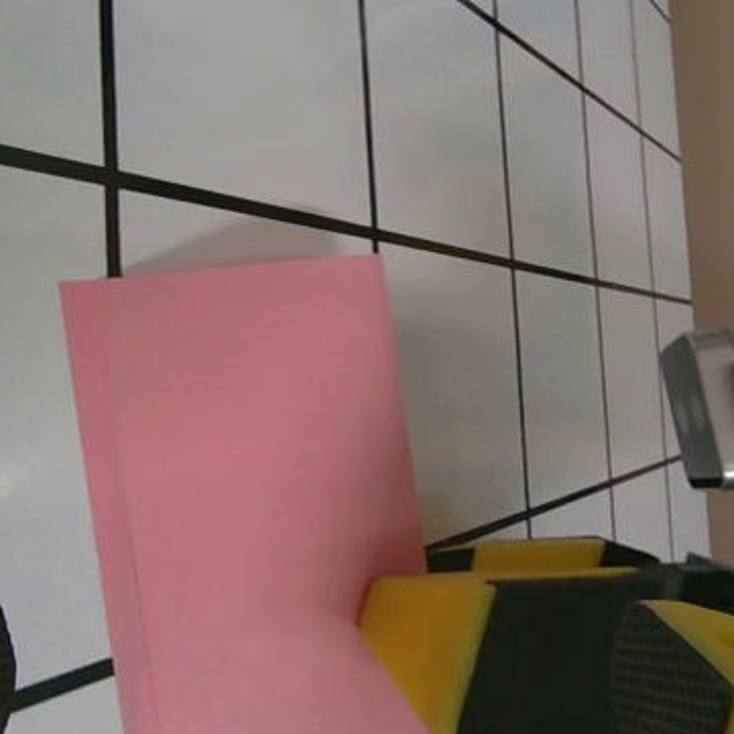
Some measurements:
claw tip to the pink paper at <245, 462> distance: 94 millimetres.
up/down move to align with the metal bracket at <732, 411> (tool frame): 29 millimetres down.
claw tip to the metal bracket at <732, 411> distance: 145 millimetres.
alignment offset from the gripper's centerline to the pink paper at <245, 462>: 15 millimetres left and 35 millimetres down.
